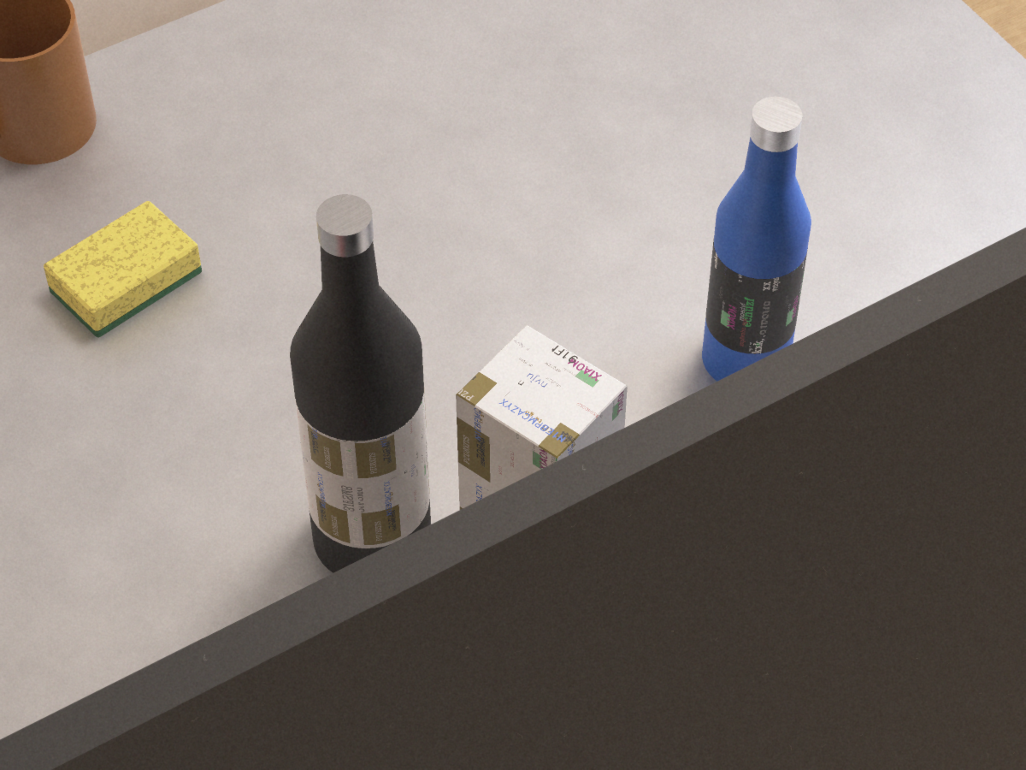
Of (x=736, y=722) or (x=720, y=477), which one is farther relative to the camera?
(x=736, y=722)

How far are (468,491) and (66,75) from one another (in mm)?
472

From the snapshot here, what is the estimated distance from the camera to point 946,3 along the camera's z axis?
1.748 metres

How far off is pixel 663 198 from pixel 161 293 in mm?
364

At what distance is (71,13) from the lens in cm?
159.2

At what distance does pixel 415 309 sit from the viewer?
1.557m

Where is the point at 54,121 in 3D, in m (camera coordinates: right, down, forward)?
(-0.329, -0.189, 1.615)

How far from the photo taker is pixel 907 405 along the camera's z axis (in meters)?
0.932

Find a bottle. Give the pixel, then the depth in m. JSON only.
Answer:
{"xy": [358, 399], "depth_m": 1.270}

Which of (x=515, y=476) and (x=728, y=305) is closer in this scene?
(x=515, y=476)

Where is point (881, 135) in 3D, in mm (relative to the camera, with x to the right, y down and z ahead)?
(271, -184, 1660)

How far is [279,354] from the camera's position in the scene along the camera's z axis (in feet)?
5.027

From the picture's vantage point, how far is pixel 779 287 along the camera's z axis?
1.431 meters

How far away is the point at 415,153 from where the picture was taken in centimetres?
164.9

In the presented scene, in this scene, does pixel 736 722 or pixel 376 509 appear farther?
pixel 376 509

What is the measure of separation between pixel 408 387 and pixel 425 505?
0.131 metres

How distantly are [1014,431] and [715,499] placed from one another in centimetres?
18.4

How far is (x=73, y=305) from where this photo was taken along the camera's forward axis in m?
1.542
